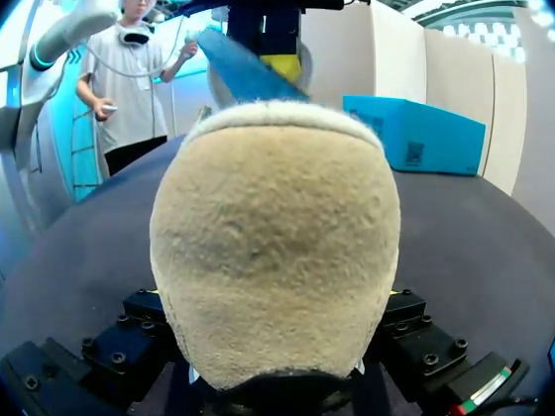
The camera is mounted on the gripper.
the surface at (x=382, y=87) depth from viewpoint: 1.341 meters.
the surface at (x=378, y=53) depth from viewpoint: 1.181 meters.
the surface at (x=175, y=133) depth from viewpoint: 1.742 meters.
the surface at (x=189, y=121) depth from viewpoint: 1.704 meters.
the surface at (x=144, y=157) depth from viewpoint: 0.517 meters.
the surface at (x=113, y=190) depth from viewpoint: 0.314 meters.
